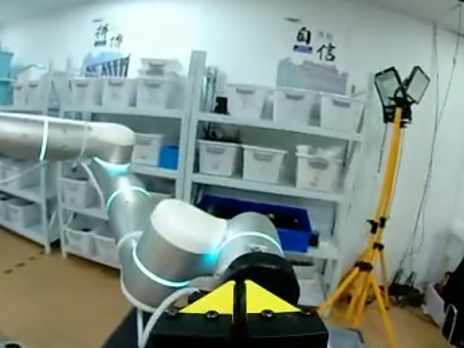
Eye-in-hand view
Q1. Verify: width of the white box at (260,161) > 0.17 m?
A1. Yes.

